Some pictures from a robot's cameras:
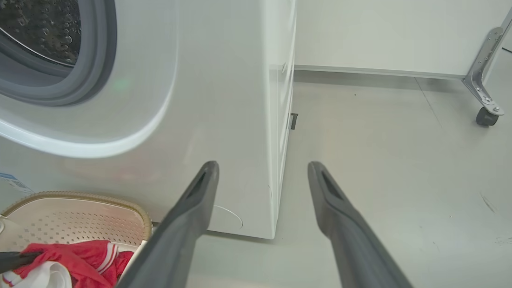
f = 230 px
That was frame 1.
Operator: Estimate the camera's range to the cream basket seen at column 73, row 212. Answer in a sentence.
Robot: In camera coordinates, the cream basket seen at column 73, row 212 has a depth of 38.9 cm.
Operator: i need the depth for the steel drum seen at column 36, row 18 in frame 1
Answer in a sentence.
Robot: The camera sees the steel drum seen at column 36, row 18 in frame 1 at a depth of 40.0 cm.
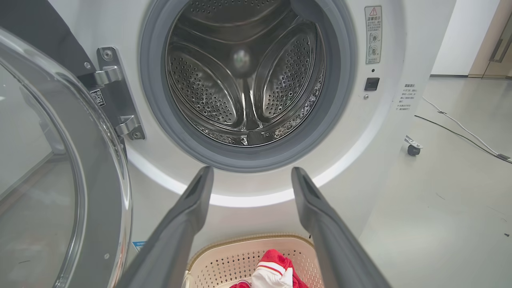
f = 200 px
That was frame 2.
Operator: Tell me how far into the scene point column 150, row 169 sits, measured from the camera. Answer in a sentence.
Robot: From the lens, point column 150, row 169 is about 34.8 cm away.
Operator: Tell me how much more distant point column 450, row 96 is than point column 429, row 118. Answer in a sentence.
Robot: Depth-wise, point column 450, row 96 exceeds point column 429, row 118 by 45.6 cm.
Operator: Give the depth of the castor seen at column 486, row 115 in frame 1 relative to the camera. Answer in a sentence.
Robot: The depth of the castor seen at column 486, row 115 in frame 1 is 63.3 cm.
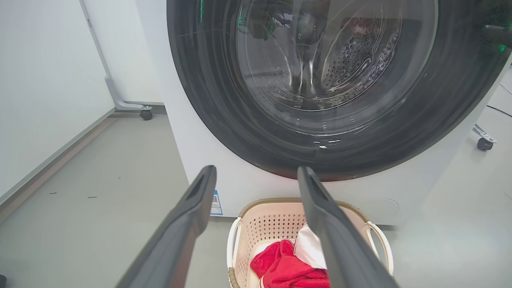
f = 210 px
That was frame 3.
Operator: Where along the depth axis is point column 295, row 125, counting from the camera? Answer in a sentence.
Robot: The camera is separated from point column 295, row 125 by 40.5 cm.
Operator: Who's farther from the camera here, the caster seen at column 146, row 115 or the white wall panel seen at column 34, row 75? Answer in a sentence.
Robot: Looking at the caster seen at column 146, row 115 and the white wall panel seen at column 34, row 75, the one further back is the caster.
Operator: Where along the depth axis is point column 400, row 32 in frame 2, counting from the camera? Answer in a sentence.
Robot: The camera's distance to point column 400, row 32 in frame 2 comes out to 27.3 cm.
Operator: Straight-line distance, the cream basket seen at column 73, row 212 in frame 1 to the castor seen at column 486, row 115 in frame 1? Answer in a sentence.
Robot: A straight line from the cream basket seen at column 73, row 212 in frame 1 to the castor seen at column 486, row 115 in frame 1 would be 102.7 cm long.
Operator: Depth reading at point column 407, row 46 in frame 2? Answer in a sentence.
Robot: Point column 407, row 46 in frame 2 has a depth from the camera of 27.8 cm.
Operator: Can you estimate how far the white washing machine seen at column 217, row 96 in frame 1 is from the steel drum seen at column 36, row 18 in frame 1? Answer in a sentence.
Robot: The white washing machine seen at column 217, row 96 in frame 1 lies at a distance from the steel drum seen at column 36, row 18 in frame 1 of about 46.6 cm.
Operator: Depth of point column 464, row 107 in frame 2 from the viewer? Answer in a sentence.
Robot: Point column 464, row 107 in frame 2 appears at a camera distance of 159.0 cm.
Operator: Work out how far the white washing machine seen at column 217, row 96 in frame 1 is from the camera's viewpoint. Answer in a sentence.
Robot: The white washing machine seen at column 217, row 96 in frame 1 has a depth from the camera of 20.3 cm.
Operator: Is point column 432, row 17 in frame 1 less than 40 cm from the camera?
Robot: No.
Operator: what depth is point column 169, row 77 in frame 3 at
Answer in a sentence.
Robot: Along the camera's viewing axis, point column 169, row 77 in frame 3 is 36.1 cm out.
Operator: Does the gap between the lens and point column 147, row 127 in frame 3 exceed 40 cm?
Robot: Yes.
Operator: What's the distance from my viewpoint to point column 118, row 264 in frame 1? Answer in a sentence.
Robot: Seen from the camera, point column 118, row 264 in frame 1 lies at a depth of 33.6 cm.
